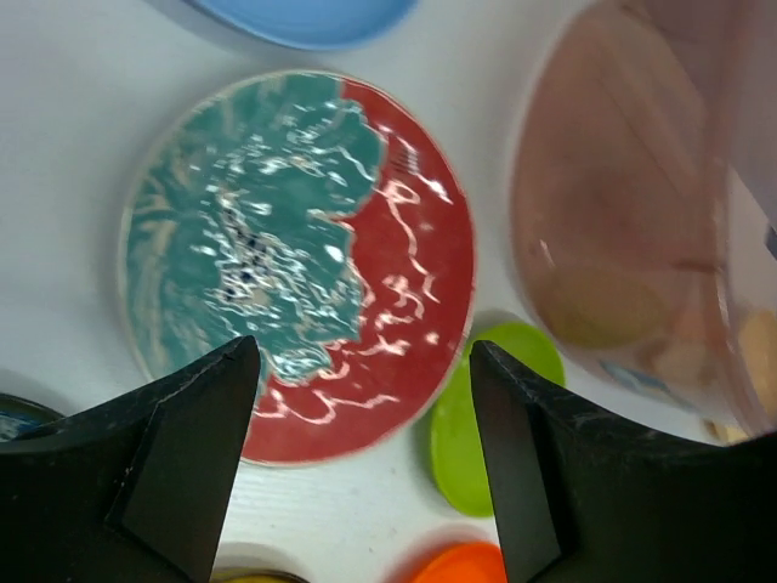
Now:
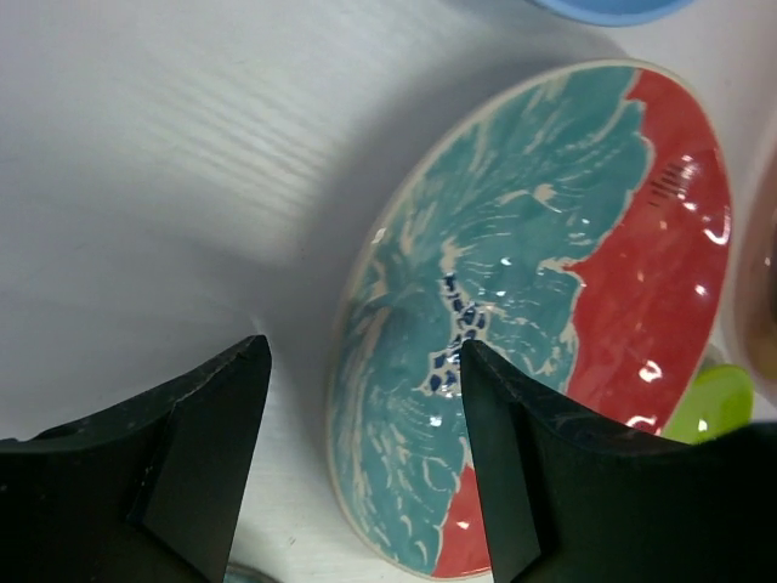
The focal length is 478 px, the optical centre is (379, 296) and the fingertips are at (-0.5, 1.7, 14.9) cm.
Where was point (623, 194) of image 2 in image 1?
[370, 169]
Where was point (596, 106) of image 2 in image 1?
[320, 102]
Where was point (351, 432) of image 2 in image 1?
[147, 308]
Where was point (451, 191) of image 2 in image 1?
[212, 146]
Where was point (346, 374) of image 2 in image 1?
[136, 257]
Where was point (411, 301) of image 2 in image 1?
[196, 223]
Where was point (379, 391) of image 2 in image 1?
[174, 286]
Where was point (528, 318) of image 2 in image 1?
[308, 255]
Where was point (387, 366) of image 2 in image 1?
[180, 268]
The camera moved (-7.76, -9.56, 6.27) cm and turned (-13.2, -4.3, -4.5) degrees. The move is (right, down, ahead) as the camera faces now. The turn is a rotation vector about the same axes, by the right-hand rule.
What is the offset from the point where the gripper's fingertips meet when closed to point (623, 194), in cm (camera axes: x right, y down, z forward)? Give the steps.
In image 1: (370, 169)
Lens distortion: small
Corrected for the turn = (370, 169) rotated by (13.2, 4.3, 4.5) degrees = (423, 42)
Disparity in x = 423 − 623 = -200 px
Pixels from centre = 423 − 379 = 44 px
Depth = (focal length × move right − pixels from centre × move ahead) ÷ disparity = (478 × (-7.76) − 44 × 6.27) ÷ (-200) = (-3709.28 − 275.88) ÷ (-200) = -3985.16 ÷ (-200) = 19.9 cm
Right of the camera = (x − centre x) × depth ÷ focal length = (623 − 379) × 19.9 ÷ 478 = 10.2 cm
Down from the camera = (y − centre y) × depth ÷ focal length = (194 − 296) × 19.9 ÷ 478 = -4.2 cm
Offset = (right, down, depth) − fingertips = (10.2, -4.2, 19.9) − (-0.5, 1.7, 14.9) = (10.7, -5.9, 5.0) cm
Would the fingertips close on that exact spot? no
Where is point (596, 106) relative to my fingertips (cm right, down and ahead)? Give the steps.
In image 1: (320, 102)
Lens distortion: small
Corrected for the turn = (320, 102) rotated by (13.2, 4.3, 4.5) degrees = (373, -44)
Disparity in x = 373 − 596 = -223 px
Pixels from centre = 373 − 379 = -6 px
Depth = (focal length × move right − pixels from centre × move ahead) ÷ disparity = (478 × (-7.76) − (-6) × 6.27) ÷ (-223) = (-3709.28 − (-37.62)) ÷ (-223) = -3671.66 ÷ (-223) = 16.5 cm
Right of the camera = (x − centre x) × depth ÷ focal length = (596 − 379) × 16.5 ÷ 478 = 7.5 cm
Down from the camera = (y − centre y) × depth ÷ focal length = (106 − 296) × 16.5 ÷ 478 = -6.6 cm
Offset = (right, down, depth) − fingertips = (7.5, -6.6, 16.5) − (-0.5, 1.7, 14.9) = (8.0, -8.3, 1.6) cm
Would the fingertips close on that exact spot? no
